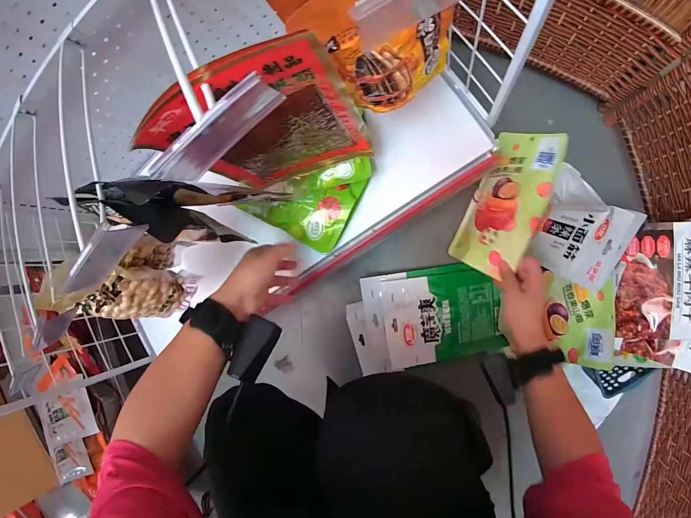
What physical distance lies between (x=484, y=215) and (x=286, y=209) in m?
0.288

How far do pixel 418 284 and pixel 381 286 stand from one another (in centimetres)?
6.3

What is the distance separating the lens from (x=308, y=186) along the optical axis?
0.478 metres

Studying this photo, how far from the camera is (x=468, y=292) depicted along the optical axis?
1.924 ft

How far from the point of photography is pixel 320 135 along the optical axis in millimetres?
350

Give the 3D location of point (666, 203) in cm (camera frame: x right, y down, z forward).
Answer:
(54.7, -8.7, 41.5)

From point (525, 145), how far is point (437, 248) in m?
0.255

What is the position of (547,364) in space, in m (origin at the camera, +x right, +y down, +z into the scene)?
(0.234, 0.131, 0.358)

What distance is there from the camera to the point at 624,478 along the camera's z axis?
0.514 m

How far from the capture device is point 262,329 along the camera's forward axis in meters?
0.343

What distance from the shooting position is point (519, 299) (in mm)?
401

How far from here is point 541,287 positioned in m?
0.403

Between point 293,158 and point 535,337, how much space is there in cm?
35.8

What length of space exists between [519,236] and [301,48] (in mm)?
369

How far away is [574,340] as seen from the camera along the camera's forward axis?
447mm

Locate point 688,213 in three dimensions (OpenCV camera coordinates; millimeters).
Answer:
(541, -64, 360)

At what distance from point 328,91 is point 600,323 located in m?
0.466

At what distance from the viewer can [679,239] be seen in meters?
0.331
